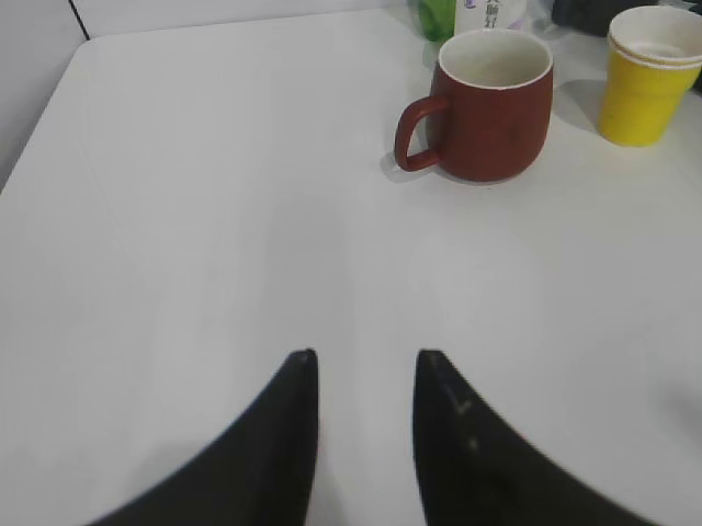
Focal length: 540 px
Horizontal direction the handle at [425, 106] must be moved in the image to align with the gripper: left.
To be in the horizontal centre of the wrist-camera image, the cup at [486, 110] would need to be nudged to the left.
